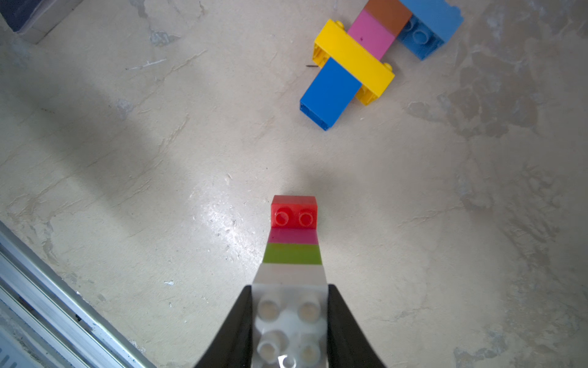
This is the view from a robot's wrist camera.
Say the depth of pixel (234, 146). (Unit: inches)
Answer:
Pixel (234, 146) sits about 7.8in away.
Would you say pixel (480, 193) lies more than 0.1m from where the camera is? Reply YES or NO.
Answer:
YES
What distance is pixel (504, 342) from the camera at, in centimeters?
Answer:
It's about 21.3cm away.
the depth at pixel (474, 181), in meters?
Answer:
0.195m.
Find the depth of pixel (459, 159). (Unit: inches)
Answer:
Estimated at 7.6in.
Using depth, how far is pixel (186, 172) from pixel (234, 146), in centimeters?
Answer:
Roughly 5.3cm.
